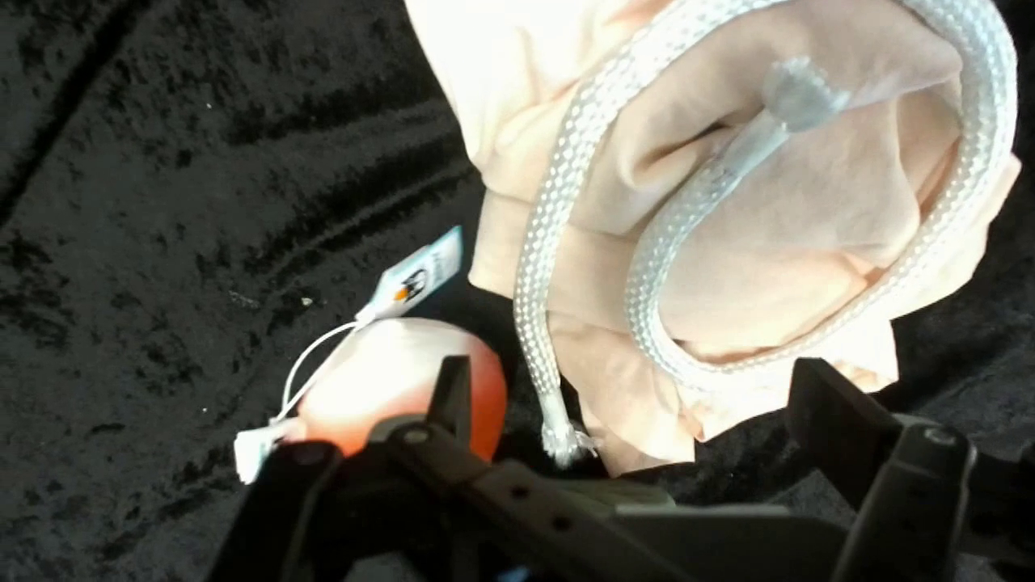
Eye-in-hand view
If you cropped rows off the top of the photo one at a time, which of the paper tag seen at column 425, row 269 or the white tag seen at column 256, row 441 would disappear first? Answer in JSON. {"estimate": "the paper tag"}
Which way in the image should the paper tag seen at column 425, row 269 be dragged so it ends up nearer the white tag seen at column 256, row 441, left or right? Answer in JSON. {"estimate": "left"}
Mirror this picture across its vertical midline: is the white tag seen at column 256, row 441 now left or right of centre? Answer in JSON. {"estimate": "right"}
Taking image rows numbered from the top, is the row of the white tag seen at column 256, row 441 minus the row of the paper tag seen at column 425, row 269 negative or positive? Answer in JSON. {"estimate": "positive"}
